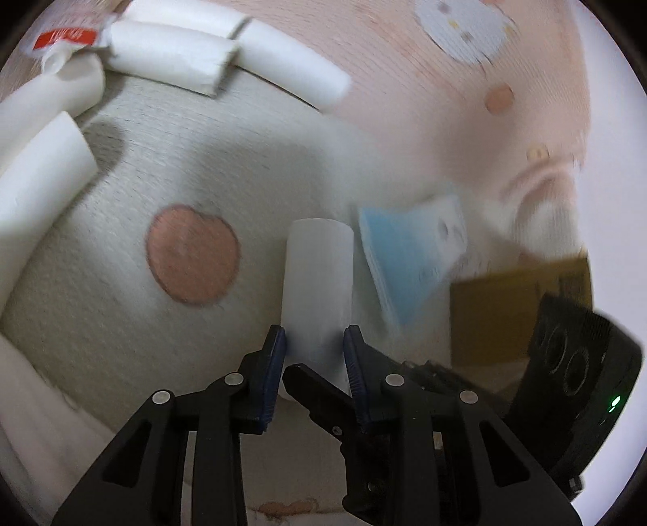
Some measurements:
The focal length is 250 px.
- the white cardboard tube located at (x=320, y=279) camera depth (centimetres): 12.2
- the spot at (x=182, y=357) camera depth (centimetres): 12.0
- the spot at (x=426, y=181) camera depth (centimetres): 30.2
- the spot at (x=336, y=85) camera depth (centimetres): 16.8
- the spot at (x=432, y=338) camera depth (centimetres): 27.3
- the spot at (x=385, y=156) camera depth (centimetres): 25.2
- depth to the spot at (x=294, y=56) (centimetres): 13.7
